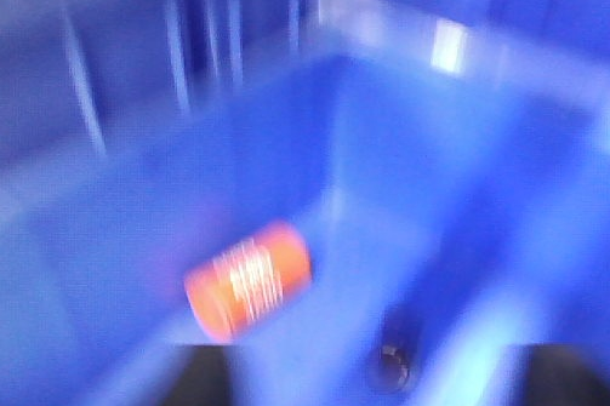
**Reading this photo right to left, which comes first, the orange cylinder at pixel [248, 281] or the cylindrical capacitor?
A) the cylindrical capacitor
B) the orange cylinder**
A

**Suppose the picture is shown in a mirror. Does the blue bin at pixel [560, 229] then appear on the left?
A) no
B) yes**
B

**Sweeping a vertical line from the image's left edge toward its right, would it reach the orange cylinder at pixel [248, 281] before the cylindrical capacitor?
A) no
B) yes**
B

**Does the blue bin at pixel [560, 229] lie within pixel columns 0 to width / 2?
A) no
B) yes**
A

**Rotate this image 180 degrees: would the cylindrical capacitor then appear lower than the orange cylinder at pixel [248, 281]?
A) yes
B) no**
B

